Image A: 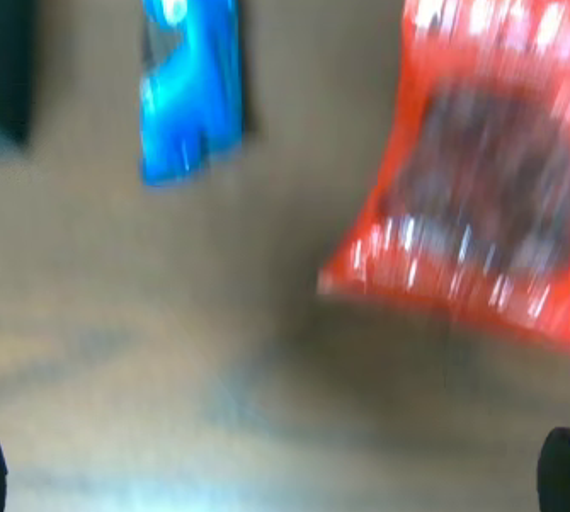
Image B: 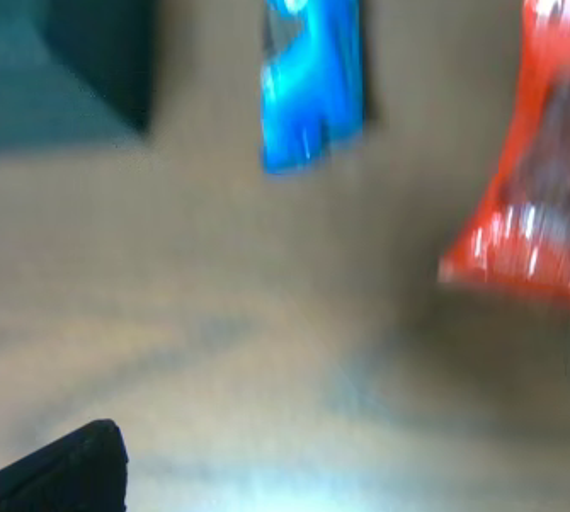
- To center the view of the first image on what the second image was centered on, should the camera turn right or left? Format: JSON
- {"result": "left"}
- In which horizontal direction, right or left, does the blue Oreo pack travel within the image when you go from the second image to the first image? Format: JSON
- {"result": "left"}
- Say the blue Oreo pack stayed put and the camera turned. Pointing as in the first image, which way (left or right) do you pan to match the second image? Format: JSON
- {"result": "left"}
